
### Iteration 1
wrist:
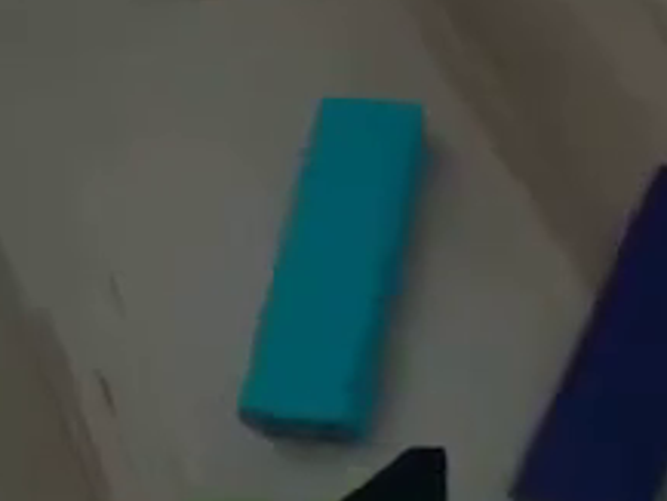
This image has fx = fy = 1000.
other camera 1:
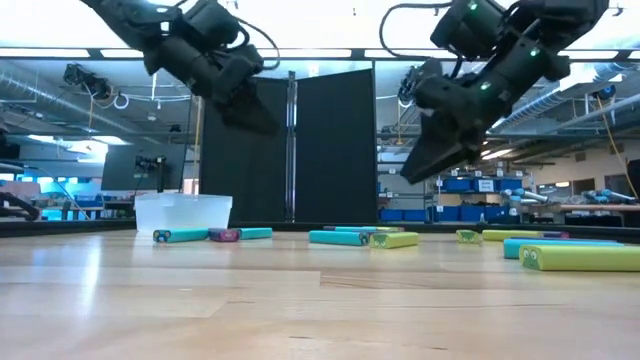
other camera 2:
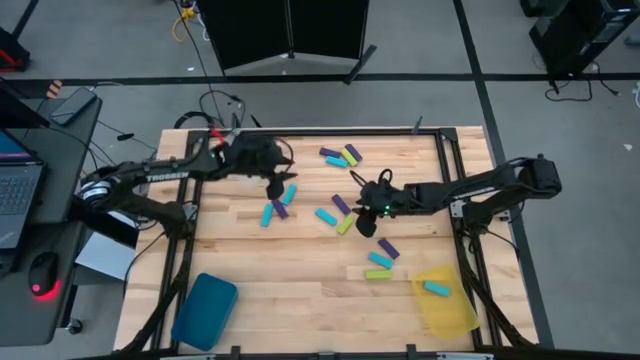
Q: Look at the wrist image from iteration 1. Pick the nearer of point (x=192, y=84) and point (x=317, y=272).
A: point (x=317, y=272)
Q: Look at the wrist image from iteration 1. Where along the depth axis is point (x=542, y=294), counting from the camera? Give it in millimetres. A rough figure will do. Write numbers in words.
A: two hundred seven millimetres

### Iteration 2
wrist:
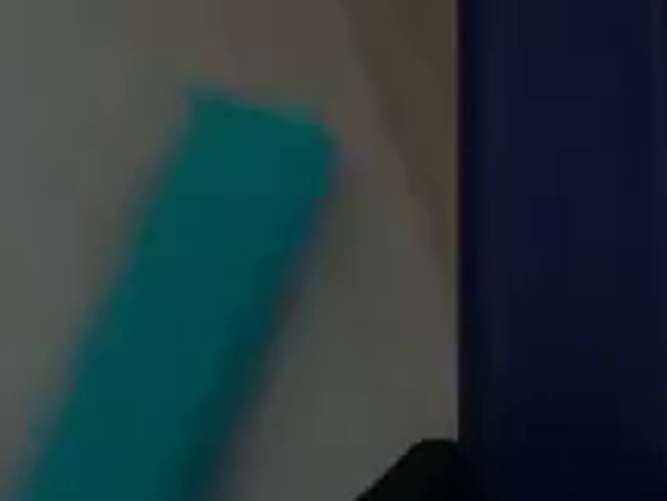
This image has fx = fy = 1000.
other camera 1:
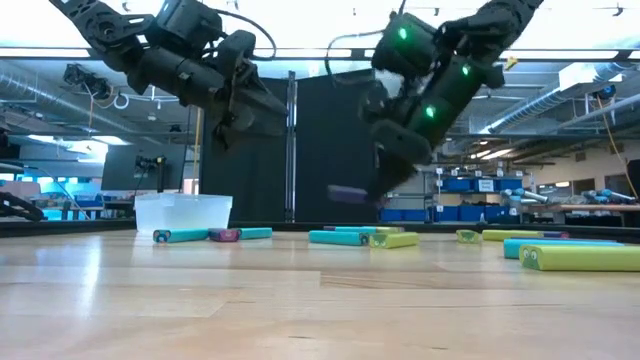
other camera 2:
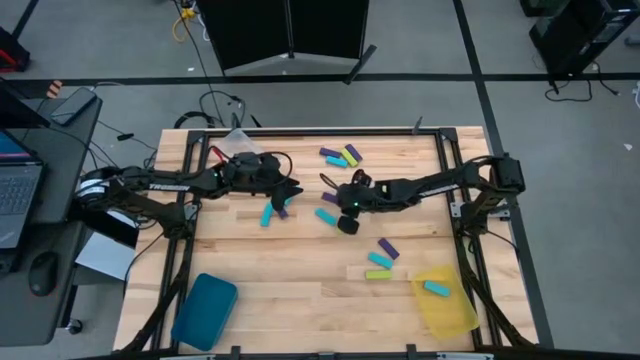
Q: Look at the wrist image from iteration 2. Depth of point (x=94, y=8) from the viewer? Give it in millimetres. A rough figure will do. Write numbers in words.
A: one hundred eighty-eight millimetres
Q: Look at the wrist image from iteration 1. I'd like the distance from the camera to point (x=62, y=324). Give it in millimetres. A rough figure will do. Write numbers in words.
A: two hundred thirty-six millimetres
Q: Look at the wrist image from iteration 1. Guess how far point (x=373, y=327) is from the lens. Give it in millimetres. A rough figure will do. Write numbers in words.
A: two hundred two millimetres
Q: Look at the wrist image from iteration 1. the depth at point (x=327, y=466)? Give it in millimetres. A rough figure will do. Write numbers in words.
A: two hundred two millimetres
